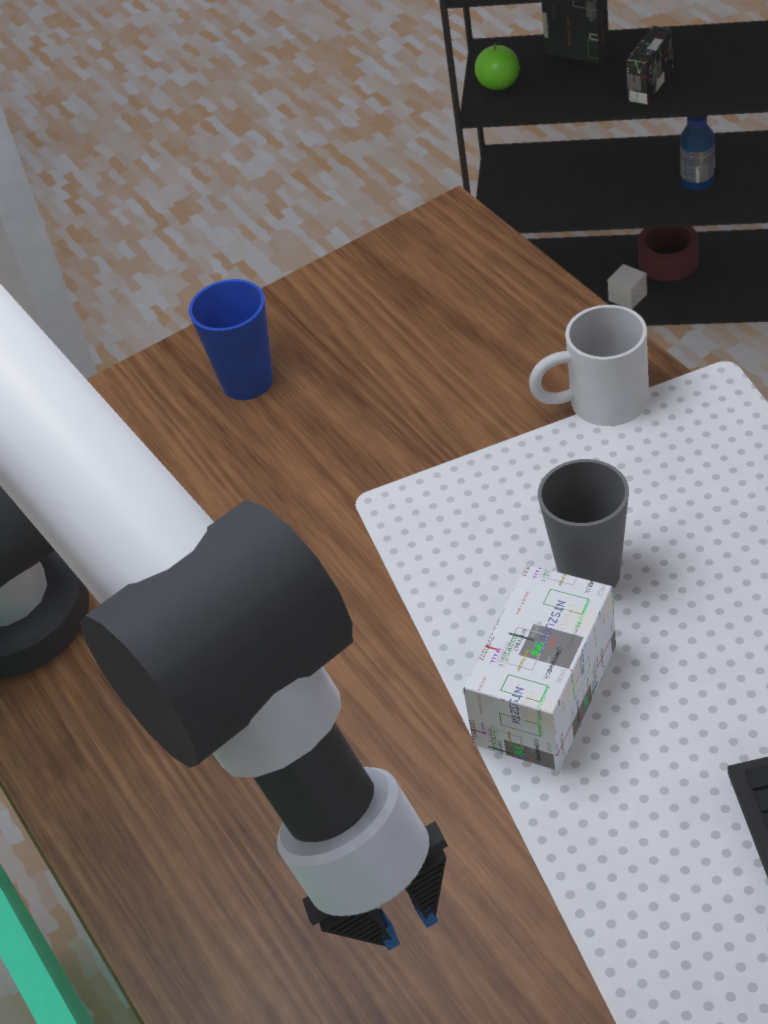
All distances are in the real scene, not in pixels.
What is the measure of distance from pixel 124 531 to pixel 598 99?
176.9 centimetres

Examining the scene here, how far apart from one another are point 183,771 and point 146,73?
2452 millimetres

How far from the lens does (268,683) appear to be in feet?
2.86

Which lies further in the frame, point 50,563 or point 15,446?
point 50,563

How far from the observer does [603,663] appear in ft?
4.19

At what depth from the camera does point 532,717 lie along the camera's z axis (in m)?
1.19

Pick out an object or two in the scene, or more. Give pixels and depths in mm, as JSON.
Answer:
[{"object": "box", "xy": [541, 666], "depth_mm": 1206}, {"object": "mug", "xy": [601, 379], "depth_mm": 1417}]

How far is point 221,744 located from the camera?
87.7 cm

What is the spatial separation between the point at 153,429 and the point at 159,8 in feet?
7.62

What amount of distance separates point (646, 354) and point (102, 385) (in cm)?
50.8

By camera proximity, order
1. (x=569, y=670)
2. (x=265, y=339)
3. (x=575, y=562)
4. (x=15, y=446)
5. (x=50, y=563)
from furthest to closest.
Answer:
(x=265, y=339)
(x=50, y=563)
(x=575, y=562)
(x=569, y=670)
(x=15, y=446)

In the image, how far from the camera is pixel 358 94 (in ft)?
10.81

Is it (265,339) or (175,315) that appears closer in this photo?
(265,339)

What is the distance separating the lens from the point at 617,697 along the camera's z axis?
1267 millimetres

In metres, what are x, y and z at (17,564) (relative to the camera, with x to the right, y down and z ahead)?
(-0.282, 0.040, 1.308)

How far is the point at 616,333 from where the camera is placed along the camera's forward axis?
1461mm

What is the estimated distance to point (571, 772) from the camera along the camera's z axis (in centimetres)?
122.9

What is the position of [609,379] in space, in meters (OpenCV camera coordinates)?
(0.188, -0.110, 1.415)
